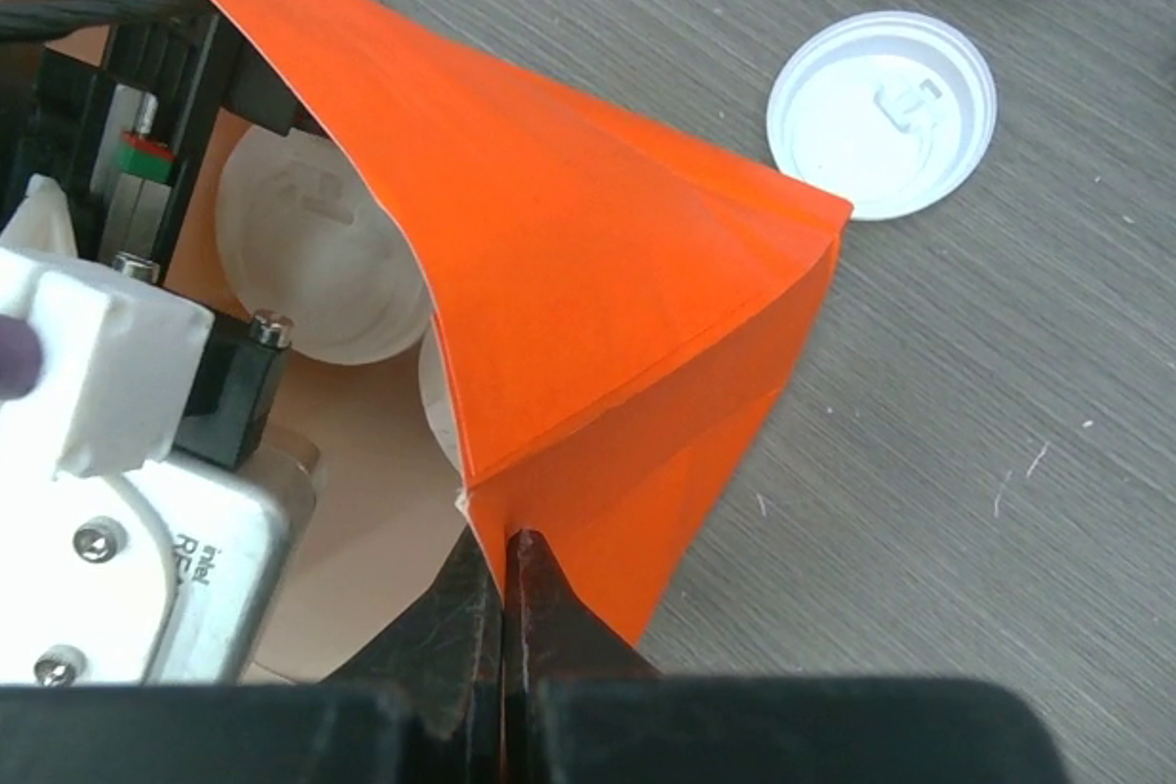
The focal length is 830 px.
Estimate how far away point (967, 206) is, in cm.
36.1
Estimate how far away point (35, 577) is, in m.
0.099
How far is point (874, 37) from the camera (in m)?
0.360
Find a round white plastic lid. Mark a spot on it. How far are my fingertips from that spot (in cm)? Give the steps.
Where the fingertips would meet: at (506, 546), depth ≈ 14.9 cm
Round white plastic lid: at (883, 101), depth ≈ 36.0 cm
Ahead = object depth - fingertip depth = 36.0 - 14.9 = 21.1 cm
Right of the fingertips ≈ 16.2 cm
Down from the fingertips ≈ -17.0 cm
Distance = sqrt(ahead^2 + right^2 + down^2) = sqrt(21.1^2 + 16.2^2 + (-17.0)^2) = 31.6 cm
